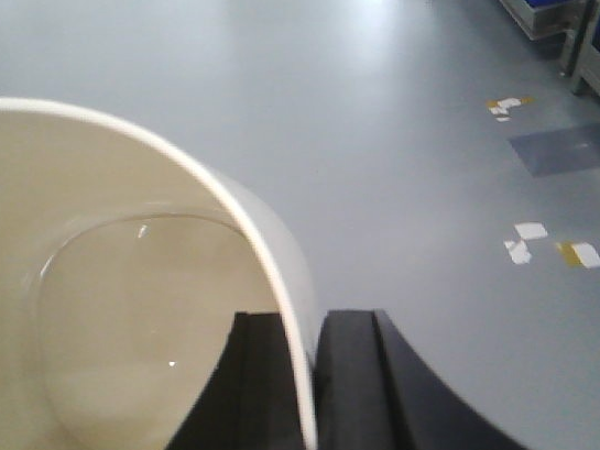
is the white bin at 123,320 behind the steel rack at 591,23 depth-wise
No

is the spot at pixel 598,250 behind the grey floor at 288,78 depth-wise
No

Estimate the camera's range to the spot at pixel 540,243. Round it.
131 centimeters, roughly.

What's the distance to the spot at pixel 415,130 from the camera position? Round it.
Maybe 162 centimeters.

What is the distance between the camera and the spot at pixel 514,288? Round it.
Looks like 123 centimeters.

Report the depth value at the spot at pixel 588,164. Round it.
Close to 146 centimeters.

